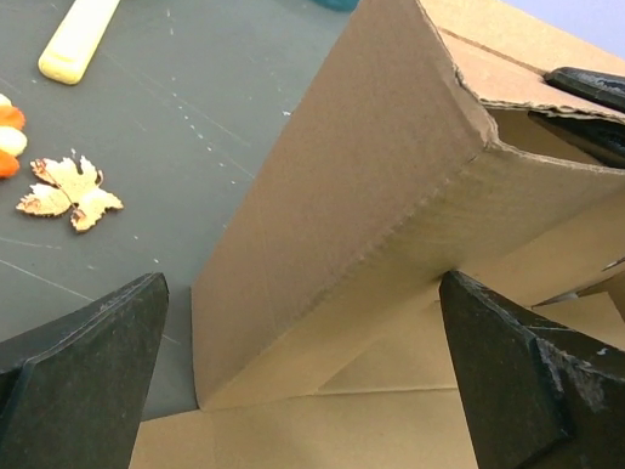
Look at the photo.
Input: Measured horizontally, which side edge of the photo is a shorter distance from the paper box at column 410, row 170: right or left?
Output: right
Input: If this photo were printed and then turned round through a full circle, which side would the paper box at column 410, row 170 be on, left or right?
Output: right
